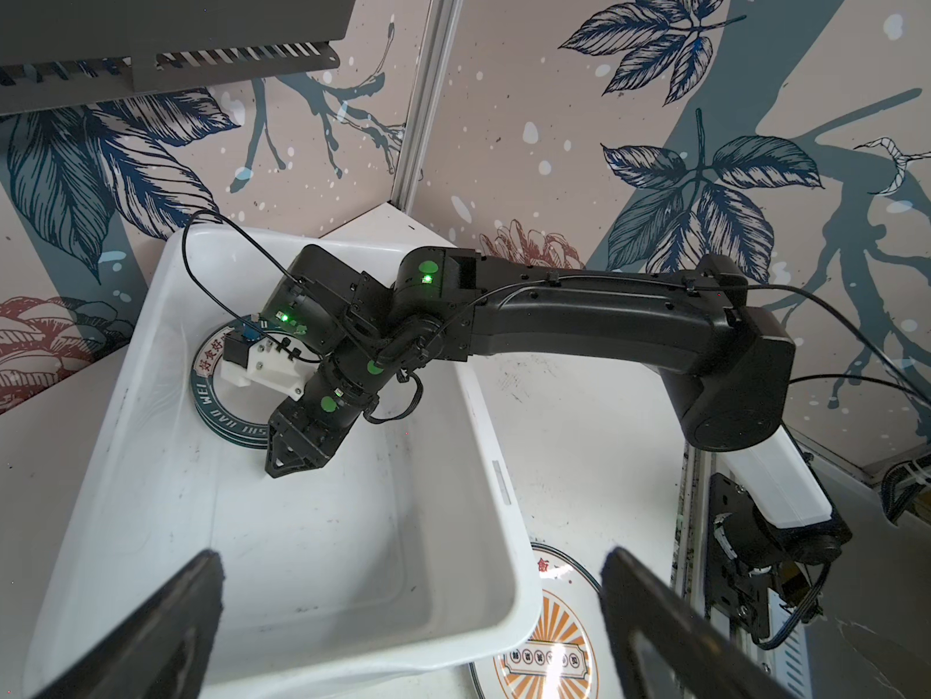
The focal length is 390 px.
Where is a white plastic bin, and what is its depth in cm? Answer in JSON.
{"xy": [380, 581], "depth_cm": 40.1}
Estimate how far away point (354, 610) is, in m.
0.38
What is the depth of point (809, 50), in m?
0.47
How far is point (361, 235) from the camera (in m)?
0.78
